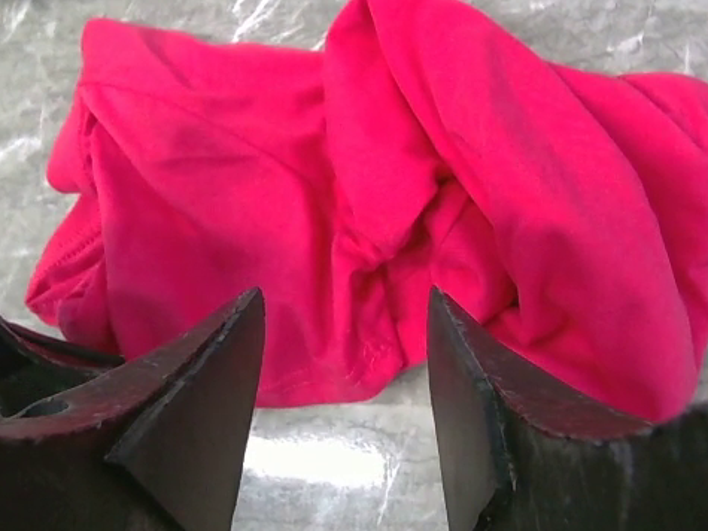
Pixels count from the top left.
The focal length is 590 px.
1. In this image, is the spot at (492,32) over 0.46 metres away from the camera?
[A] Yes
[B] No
B
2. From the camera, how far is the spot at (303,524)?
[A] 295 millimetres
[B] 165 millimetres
A
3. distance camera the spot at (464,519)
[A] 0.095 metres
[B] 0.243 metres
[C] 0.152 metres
A
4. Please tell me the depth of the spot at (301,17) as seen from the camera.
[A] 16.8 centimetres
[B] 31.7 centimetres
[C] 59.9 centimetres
B
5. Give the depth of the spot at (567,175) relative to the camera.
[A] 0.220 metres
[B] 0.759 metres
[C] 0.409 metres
A
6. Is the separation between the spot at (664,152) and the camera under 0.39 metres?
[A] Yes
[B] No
A
